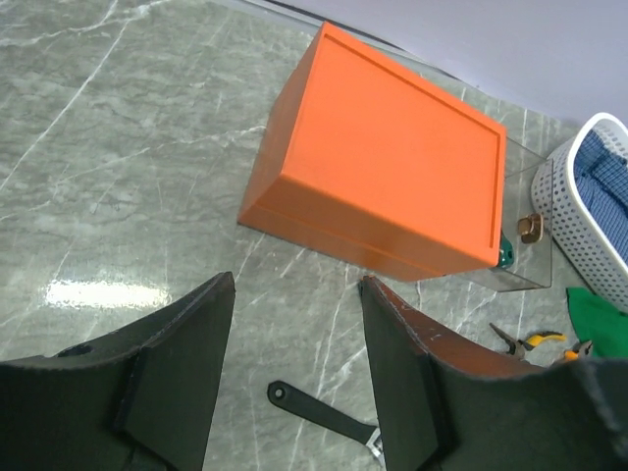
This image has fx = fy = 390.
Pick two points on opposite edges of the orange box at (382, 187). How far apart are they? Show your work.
Physical size ≈ 21.1 cm
Opposite edges: (356, 263), (422, 78)
Size in pixels = √((422 - 356)² + (263 - 78)²) = 196 px
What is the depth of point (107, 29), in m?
0.412
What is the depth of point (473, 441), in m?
0.055
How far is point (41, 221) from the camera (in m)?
0.349
